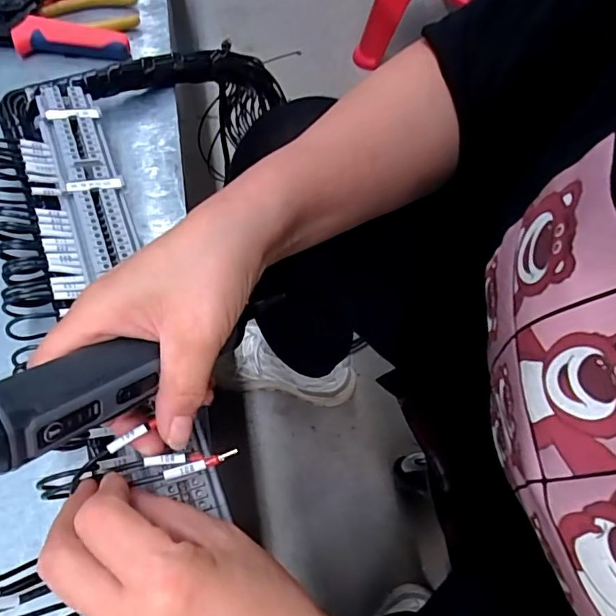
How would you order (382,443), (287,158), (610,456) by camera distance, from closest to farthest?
(610,456) < (287,158) < (382,443)

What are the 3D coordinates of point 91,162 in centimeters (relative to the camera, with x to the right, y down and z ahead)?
(-15.7, -10.4, 35.6)

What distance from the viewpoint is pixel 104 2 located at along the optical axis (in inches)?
19.80

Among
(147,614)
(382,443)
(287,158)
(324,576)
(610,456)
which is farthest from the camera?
(382,443)

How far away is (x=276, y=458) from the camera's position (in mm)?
744

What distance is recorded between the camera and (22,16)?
460 mm

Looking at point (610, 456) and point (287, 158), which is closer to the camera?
point (610, 456)

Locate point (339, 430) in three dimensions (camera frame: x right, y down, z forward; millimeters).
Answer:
(43, 186, 774)

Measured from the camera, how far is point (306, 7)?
1.196 metres

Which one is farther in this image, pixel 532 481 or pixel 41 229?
pixel 41 229

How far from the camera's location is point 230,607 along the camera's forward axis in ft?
0.657

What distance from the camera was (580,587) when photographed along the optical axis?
8.74 inches

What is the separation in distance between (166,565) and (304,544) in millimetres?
560

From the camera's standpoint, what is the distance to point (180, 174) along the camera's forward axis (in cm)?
42.2

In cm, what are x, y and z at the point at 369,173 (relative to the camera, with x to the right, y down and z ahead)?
(3.4, -7.8, 30.9)

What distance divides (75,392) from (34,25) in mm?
416

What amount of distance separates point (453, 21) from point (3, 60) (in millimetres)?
395

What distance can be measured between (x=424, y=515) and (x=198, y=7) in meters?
1.160

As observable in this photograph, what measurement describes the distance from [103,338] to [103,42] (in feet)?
1.185

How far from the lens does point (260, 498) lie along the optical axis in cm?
71.2

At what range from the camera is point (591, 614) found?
22.2 centimetres

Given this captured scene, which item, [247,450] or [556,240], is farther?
[247,450]

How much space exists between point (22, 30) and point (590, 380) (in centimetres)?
52.5
